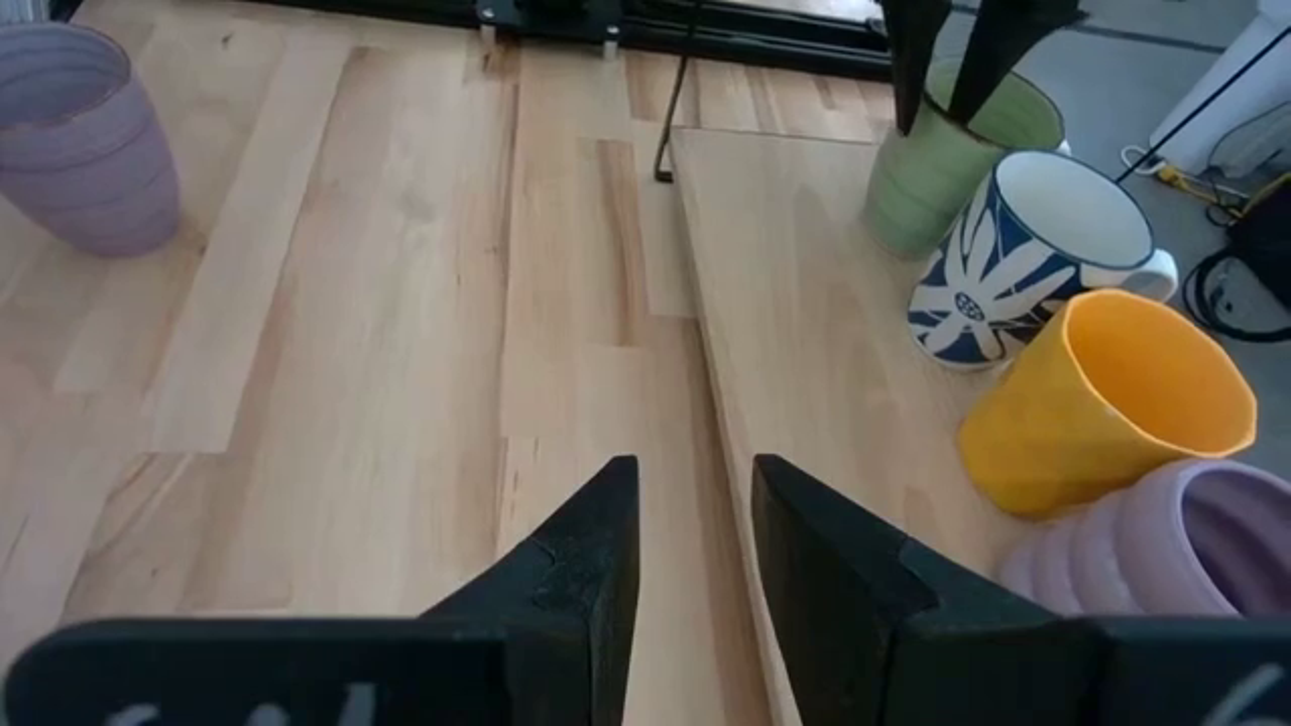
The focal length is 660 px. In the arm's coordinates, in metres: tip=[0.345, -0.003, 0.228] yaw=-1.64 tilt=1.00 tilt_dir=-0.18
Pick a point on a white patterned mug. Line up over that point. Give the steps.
White patterned mug: at (1045, 240)
Going straight down, the gripper lands at: (573, 710)
Error right in the image ≈ 0.199 m
Error up in the image ≈ 0.182 m
Image right, in the arm's axes = (cos(yaw), sin(yaw)) = (cos(-1.64), sin(-1.64)) = (-0.069, -0.998)
Image up, in the arm's axes = (-sin(yaw), cos(yaw)) = (0.998, -0.069)
Move = error right × image right + error up × image up = 0.199 × (-0.069, -0.998) + 0.182 × (0.998, -0.069) = (0.168, -0.211) m
Target = tip + move = (0.345, -0.003) + (0.168, -0.211) = (0.513, -0.214) m
Length of the move = √(0.168² + (-0.211)²) = 0.270 m
Lined up to begin with (within 0.02 m)? 0.270 ≥ 0.02, so no
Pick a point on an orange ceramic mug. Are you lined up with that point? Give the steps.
Orange ceramic mug: at (1082, 412)
Going straight down, the gripper lands at: (573, 710)
Error right in the image ≈ 0.203 m
Error up in the image ≈ 0.102 m
Image right, in the arm's axes = (cos(yaw), sin(yaw)) = (cos(-1.64), sin(-1.64)) = (-0.069, -0.998)
Image up, in the arm's axes = (-sin(yaw), cos(yaw)) = (0.998, -0.069)
Move = error right × image right + error up × image up = 0.203 × (-0.069, -0.998) + 0.102 × (0.998, -0.069) = (0.088, -0.210) m
Target = tip + move = (0.345, -0.003) + (0.088, -0.210) = (0.433, -0.213) m
Length of the move = √(0.088² + (-0.210)²) = 0.228 m
Lined up (within 0.02 m)? 0.228 ≥ 0.02, so no
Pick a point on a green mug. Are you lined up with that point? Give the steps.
Green mug: at (934, 162)
Going straight down, the gripper lands at: (573, 710)
Error right in the image ≈ 0.180 m
Error up in the image ≈ 0.268 m
Image right, in the arm's axes = (cos(yaw), sin(yaw)) = (cos(-1.64), sin(-1.64)) = (-0.069, -0.998)
Image up, in the arm's axes = (-sin(yaw), cos(yaw)) = (0.998, -0.069)
Move = error right × image right + error up × image up = 0.180 × (-0.069, -0.998) + 0.268 × (0.998, -0.069) = (0.255, -0.198) m
Target = tip + move = (0.345, -0.003) + (0.255, -0.198) = (0.600, -0.201) m
Length of the move = √(0.255² + (-0.198)²) = 0.323 m
Lined up (within 0.02 m)? 0.323 ≥ 0.02, so no
